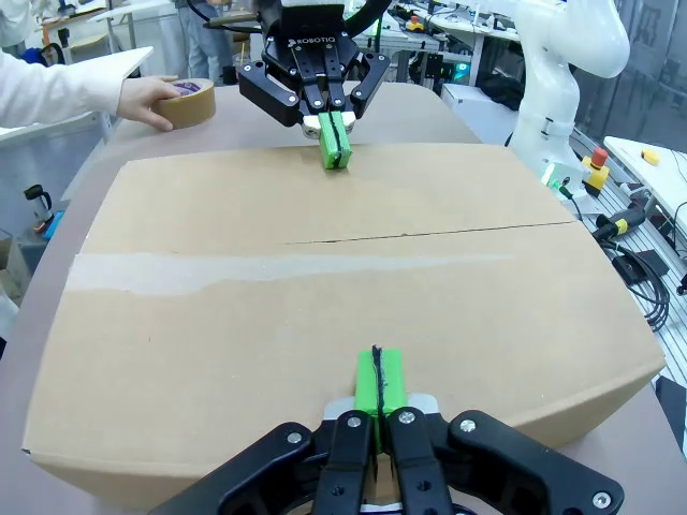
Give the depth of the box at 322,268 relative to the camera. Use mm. It's 208 mm away.
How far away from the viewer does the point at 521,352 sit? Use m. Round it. Somewhere near 0.17 m.
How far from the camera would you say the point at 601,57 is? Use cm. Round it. 45 cm from the camera.
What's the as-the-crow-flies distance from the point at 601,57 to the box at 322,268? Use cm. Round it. The distance is about 58 cm.
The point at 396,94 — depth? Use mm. It's about 691 mm away.
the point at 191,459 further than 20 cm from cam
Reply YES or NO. NO.
